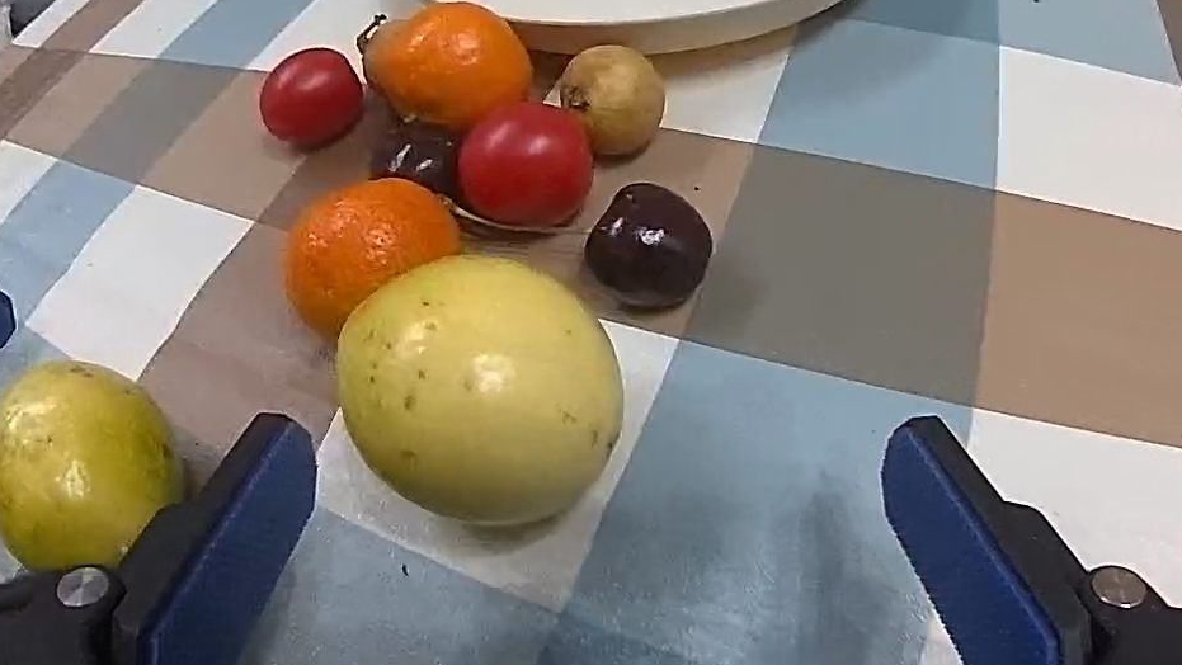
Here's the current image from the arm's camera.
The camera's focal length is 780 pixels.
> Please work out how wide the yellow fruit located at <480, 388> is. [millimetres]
I'd put it at 48 millimetres.
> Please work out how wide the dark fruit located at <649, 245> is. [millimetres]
I'd put it at 25 millimetres.
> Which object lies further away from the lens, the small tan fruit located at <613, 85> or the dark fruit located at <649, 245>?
The small tan fruit is farther.
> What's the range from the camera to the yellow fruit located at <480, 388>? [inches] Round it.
It's about 5 inches away.
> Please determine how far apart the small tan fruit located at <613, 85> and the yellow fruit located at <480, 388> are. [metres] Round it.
It's about 0.10 metres.
